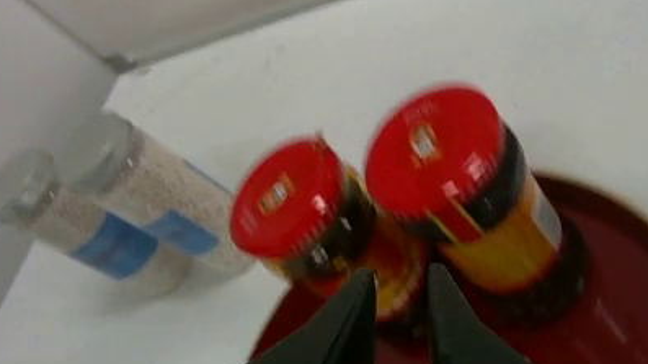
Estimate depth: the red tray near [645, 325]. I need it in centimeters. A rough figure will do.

33 centimeters.

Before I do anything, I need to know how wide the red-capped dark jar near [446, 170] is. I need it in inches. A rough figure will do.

2 inches.

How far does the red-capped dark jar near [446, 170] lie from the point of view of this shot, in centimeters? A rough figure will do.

26 centimeters.

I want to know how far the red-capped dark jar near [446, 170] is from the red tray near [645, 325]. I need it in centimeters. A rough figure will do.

14 centimeters.

